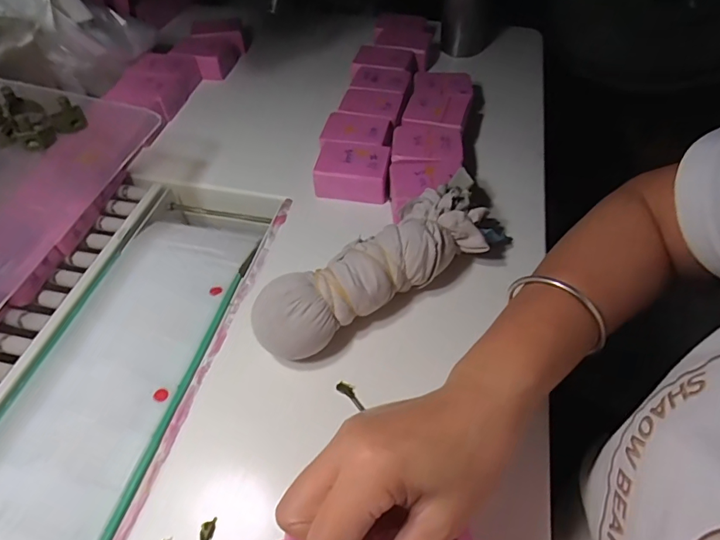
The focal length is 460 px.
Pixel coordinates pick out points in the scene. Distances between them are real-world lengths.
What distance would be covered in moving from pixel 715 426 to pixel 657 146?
1048 millimetres

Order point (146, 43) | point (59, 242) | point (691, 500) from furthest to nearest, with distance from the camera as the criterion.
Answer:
point (146, 43) → point (59, 242) → point (691, 500)

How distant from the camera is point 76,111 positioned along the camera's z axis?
0.39 metres

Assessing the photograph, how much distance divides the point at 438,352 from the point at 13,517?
318mm

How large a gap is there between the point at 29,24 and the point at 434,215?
46.2 cm

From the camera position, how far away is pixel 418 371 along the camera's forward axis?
39.8 cm

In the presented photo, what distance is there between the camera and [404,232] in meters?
0.37

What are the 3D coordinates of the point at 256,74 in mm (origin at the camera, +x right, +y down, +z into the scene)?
(-151, -284, 673)

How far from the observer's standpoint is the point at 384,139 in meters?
0.49

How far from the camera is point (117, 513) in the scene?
0.972 ft

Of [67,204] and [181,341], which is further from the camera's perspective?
[67,204]

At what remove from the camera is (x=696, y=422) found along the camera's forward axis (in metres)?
0.20

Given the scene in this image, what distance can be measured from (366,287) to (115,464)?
209mm

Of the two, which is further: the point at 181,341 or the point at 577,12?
the point at 577,12

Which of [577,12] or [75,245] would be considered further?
[577,12]

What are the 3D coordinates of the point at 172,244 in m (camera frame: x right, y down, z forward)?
(-0.175, -0.024, 0.432)

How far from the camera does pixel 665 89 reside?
0.94 meters

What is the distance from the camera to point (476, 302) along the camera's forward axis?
0.41 m

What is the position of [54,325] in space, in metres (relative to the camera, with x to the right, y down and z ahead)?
(-0.254, 0.046, 0.385)

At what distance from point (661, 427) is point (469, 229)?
0.671 feet

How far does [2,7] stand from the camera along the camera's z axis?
481 mm

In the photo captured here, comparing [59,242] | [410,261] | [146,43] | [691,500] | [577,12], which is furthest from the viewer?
[577,12]

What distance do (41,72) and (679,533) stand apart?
26.46 inches
